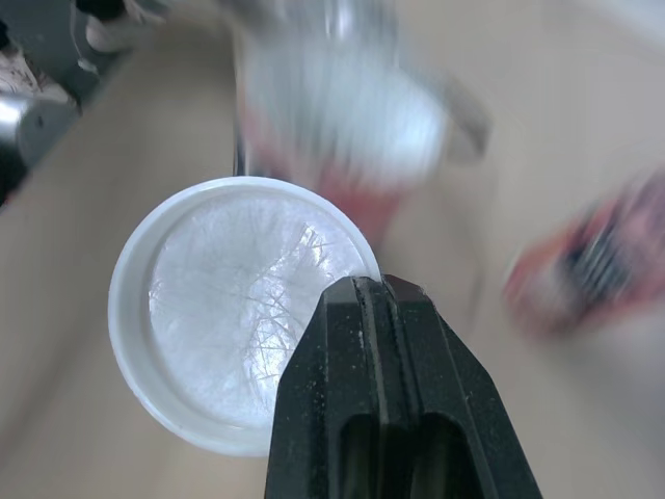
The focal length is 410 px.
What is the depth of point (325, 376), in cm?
6.2
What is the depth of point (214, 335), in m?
0.107
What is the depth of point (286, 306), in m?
0.108
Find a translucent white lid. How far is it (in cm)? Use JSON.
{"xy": [243, 312], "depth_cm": 10.9}
